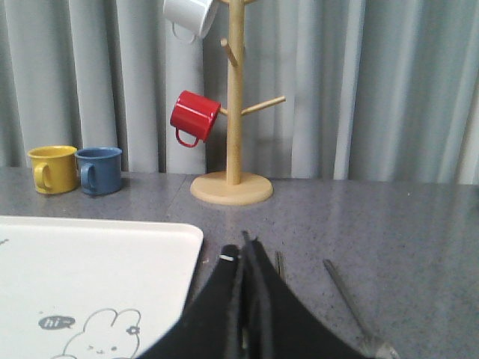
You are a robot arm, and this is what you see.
end effector line-up move for the spoon at pixel 373,347	11.0 centimeters right; 17.8 centimeters down
TCP advance needed to reach the tray at pixel 93,288	21.3 centimeters
wrist-cam end effector alignment to the tray at pixel 93,288	15.1 centimeters left; 17.4 centimeters down
the spoon at pixel 373,347 depth (from camera)	31.3 centimeters
